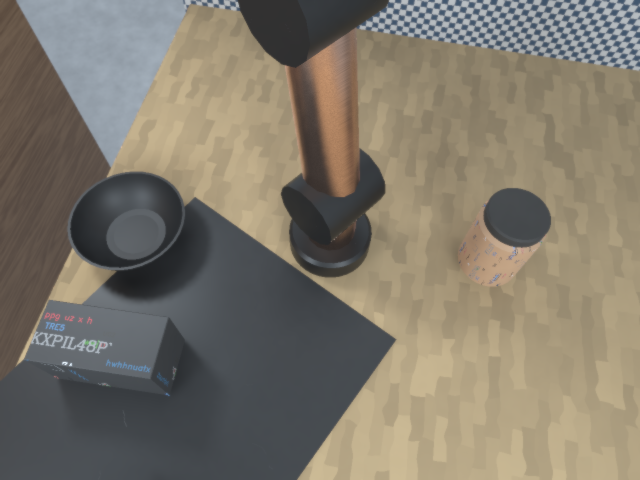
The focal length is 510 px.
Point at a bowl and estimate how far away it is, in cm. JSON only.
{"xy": [126, 221], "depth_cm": 63.6}
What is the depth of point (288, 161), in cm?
69.2
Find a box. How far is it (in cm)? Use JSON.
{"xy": [107, 347], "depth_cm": 48.8}
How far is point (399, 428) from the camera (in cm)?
53.1
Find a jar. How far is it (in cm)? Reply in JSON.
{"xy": [504, 236], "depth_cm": 51.5}
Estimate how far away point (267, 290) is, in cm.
60.0
